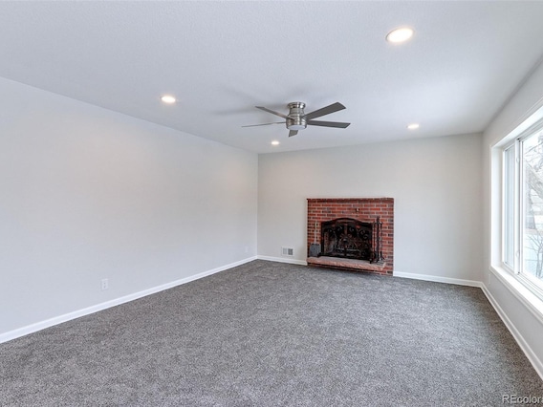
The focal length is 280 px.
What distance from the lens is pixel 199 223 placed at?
15.8 feet

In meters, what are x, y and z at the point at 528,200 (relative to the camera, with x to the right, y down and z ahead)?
(2.62, -0.03, 3.04)

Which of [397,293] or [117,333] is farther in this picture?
[397,293]

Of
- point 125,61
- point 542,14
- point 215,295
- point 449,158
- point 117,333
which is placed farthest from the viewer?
point 449,158

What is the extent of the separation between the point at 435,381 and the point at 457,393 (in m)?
0.14

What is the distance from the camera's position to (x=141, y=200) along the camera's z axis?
3.79 meters

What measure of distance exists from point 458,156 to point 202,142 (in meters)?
4.20

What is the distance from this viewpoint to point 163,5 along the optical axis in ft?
5.24

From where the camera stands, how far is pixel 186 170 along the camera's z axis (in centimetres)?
454

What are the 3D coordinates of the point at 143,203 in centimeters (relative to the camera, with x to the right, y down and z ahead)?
(-176, -1, 383)

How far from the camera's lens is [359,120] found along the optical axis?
3.86 metres

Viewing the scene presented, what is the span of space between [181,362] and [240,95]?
251cm

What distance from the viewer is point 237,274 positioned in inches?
196

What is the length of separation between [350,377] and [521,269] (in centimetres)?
242

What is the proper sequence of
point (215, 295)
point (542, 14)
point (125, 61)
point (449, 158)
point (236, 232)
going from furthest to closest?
1. point (236, 232)
2. point (449, 158)
3. point (215, 295)
4. point (125, 61)
5. point (542, 14)

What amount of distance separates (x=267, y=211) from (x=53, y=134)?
13.7ft

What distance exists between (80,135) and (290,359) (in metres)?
3.17

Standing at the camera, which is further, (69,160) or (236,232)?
(236,232)

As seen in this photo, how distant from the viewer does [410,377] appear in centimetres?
213

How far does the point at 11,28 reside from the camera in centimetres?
179

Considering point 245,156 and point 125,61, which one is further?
point 245,156

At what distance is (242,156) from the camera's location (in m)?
5.91

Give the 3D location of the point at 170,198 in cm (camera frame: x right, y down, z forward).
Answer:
(-154, -8, 425)
